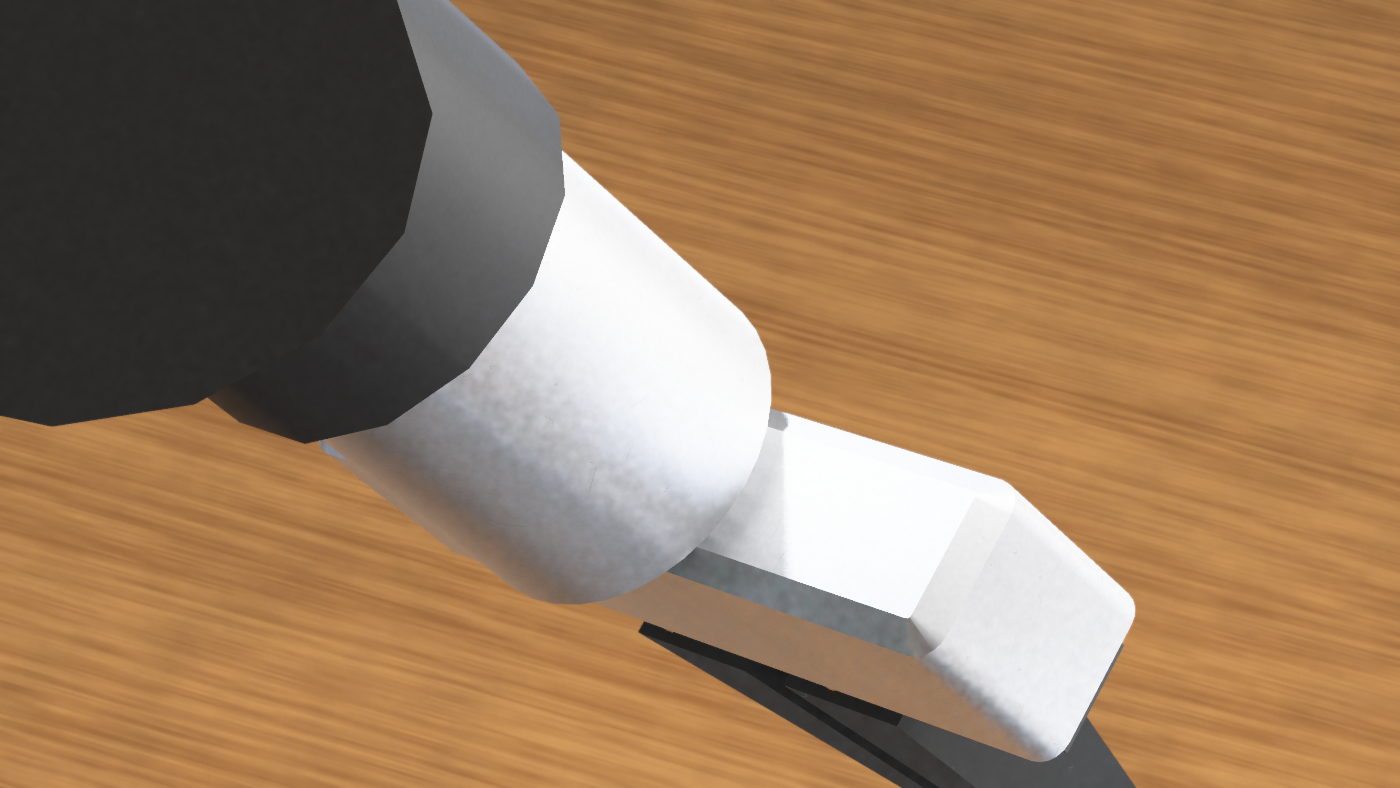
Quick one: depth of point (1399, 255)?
Approximately 9.8ft.
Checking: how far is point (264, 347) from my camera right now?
Approximately 2.0ft.
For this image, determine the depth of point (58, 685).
Approximately 8.8ft.
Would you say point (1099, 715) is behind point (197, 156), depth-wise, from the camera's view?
Yes.
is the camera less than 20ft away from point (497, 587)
Yes.
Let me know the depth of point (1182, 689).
Approximately 8.8ft.
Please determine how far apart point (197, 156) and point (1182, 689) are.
Approximately 7.0ft.
